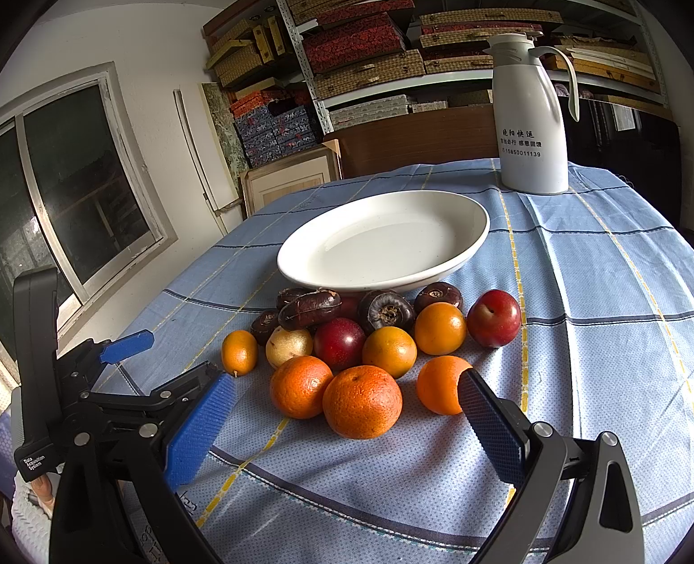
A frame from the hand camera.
### Estimate the distance from the camera to the surface at 327,505. Write numbers in words.
twelve centimetres

### Less than 60 centimetres between the lens and the surface at 163,112? (yes/no)
no

### What's the distance from my viewpoint to the surface at 437,178? Write numbers in words.
fifty-six centimetres

### Does the gap between the lens and the surface at 249,481 exceed 10 centimetres? (yes/no)
yes

### From the viewpoint of this shot, is the surface at 145,290 under 210 centimetres away? (yes/no)
yes

### Quick sanity check: the surface at 135,242 more than 50 centimetres out from the camera? (yes/no)
yes

### Depth to the surface at 207,217, please. Write numbers in words.
one hundred forty centimetres

### What's the spatial distance between the surface at 163,112 and the surface at 135,242? Write numbers in words.
seventy-two centimetres

